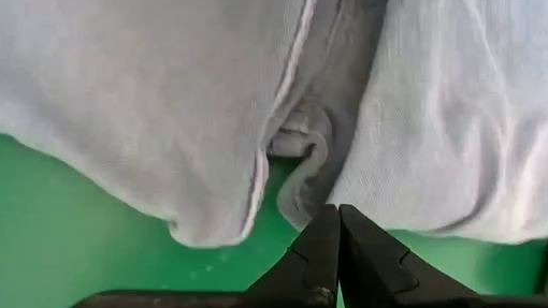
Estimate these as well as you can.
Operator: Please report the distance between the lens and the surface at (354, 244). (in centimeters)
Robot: 7.7 cm
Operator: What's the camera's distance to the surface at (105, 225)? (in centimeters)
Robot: 15.9 cm
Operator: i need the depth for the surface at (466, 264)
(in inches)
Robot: 8.0 in
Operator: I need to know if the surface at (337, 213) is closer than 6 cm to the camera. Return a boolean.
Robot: False
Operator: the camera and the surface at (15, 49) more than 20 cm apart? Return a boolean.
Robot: False
